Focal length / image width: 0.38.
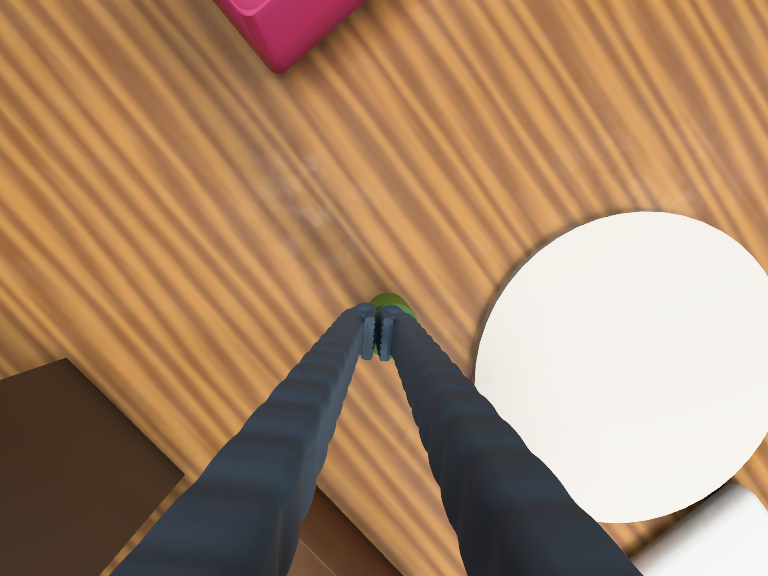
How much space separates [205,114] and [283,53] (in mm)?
123

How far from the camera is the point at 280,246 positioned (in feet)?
1.338

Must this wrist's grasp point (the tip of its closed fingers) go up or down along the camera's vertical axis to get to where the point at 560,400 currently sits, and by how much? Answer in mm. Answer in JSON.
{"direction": "down", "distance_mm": 114}

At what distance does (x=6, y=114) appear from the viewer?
380 millimetres

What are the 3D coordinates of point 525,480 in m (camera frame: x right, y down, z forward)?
(0.036, 0.049, 0.081)

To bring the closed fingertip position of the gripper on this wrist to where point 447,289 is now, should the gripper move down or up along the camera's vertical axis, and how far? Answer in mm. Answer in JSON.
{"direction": "up", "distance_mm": 38}

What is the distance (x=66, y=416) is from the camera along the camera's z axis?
366 millimetres

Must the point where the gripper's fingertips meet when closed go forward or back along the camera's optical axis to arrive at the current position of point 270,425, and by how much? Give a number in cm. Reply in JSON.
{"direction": "back", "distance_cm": 20.4}

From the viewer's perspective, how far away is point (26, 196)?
390 mm

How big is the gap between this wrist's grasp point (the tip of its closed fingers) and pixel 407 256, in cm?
14.6

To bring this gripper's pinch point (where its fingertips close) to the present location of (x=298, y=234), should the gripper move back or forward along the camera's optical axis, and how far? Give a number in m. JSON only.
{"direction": "forward", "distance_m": 0.107}

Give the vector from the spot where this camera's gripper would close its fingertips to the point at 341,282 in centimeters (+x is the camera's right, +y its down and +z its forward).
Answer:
(-4.9, -4.7, 11.5)

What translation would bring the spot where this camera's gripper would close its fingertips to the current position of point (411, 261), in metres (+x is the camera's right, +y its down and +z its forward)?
(0.043, -0.075, 0.116)

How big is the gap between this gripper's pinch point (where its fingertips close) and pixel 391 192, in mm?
195

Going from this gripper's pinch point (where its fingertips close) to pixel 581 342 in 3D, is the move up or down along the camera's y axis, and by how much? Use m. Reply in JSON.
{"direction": "down", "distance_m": 0.033}

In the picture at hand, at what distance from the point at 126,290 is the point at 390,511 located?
1.538 feet

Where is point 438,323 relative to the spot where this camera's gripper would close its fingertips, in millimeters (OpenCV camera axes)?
(80, 8, 126)

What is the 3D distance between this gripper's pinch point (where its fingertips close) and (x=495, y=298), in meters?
0.199

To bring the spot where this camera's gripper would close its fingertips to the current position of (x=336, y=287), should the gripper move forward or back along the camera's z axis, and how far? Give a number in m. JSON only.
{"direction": "forward", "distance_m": 0.116}

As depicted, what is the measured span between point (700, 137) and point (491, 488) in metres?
0.568
